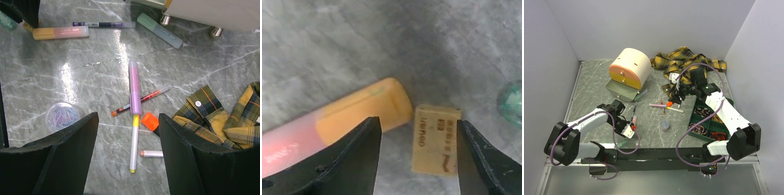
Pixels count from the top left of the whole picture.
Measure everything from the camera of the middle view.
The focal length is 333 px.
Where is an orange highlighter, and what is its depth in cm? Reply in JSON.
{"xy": [306, 141], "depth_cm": 16.6}
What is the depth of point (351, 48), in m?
0.170
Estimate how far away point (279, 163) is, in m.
0.172
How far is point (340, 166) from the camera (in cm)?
9.0
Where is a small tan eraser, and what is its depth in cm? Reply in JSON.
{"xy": [437, 151], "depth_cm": 16.1}
